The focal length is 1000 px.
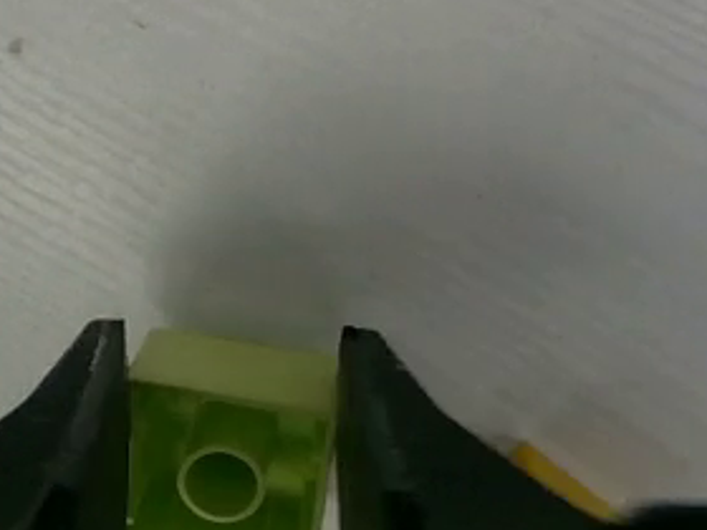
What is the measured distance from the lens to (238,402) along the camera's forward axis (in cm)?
14.0

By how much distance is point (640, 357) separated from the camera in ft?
0.533

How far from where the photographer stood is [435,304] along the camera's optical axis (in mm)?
160

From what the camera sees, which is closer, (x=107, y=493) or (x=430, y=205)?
(x=107, y=493)

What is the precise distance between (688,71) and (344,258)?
57 millimetres

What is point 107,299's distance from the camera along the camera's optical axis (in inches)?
6.33

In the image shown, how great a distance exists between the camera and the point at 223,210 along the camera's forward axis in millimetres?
155

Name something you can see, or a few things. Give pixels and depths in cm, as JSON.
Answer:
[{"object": "yellow-green brick", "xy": [228, 478], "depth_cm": 14.3}]

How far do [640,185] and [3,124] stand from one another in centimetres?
9.7

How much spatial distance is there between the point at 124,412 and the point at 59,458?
3.8 cm

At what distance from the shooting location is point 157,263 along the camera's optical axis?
6.23 inches

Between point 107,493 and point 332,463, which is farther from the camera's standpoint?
point 332,463

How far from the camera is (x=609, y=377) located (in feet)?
0.537

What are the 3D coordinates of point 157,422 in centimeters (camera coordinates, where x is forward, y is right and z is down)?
(14.1, -2.8, 2.2)

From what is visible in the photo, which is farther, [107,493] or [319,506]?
[319,506]

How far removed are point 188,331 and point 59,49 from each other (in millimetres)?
49

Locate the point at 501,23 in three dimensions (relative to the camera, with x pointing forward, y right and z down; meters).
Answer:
(0.144, 0.021, -0.035)

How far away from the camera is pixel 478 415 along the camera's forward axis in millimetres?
167
